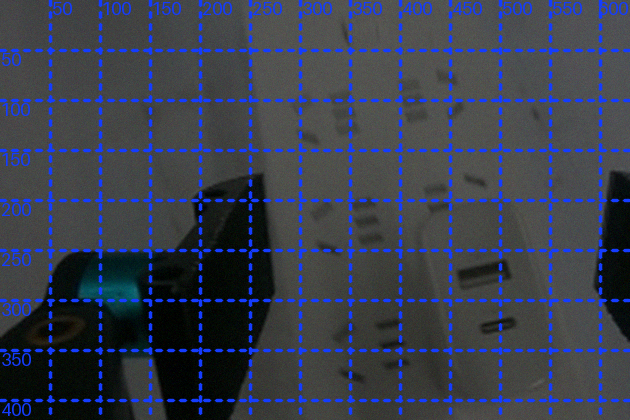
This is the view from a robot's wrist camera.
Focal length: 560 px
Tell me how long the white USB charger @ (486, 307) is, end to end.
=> ~2.5 inches
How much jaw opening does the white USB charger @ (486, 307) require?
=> ~1.4 inches
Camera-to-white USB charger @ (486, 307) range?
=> ~6.9 inches
